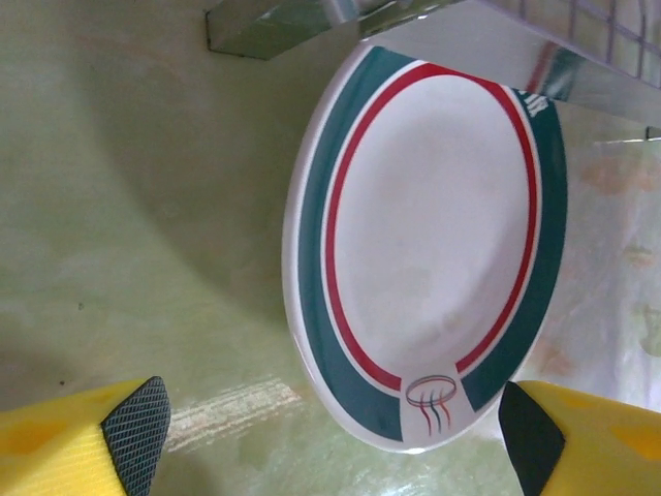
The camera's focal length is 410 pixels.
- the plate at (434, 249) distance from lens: 18 centimetres
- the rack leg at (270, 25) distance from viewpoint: 10 centimetres
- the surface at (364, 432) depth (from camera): 15 centimetres
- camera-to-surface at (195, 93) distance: 11 centimetres
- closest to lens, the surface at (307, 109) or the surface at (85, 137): The surface at (85, 137)
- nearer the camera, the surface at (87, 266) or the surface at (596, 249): The surface at (87, 266)
